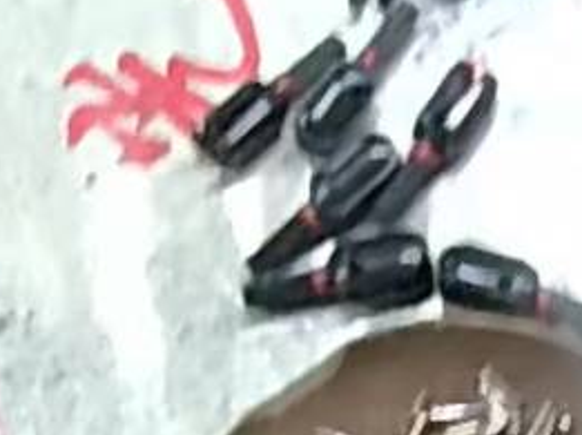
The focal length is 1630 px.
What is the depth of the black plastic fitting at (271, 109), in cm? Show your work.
Edge pixels: (208, 158), (341, 38)
True size ≈ 4.3 cm
Size in the image = √((341 − 208)² + (158 − 38)²) = 179 px
Depth = focal length × true size / size in the image = 1630 × 4.3 / 179 = 39.2 cm
